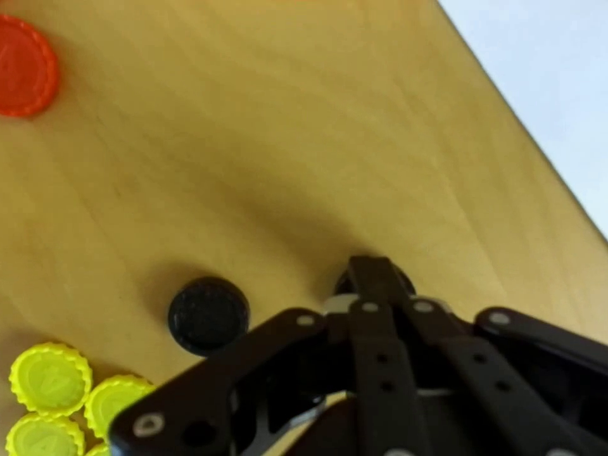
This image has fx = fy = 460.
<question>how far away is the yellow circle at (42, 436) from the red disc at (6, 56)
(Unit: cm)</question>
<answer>14.8 centimetres</answer>
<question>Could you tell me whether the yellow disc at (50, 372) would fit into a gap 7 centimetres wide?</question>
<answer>yes</answer>
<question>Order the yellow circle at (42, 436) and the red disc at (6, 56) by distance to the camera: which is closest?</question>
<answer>the red disc</answer>
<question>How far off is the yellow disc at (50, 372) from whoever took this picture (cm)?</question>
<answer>18.5 centimetres</answer>
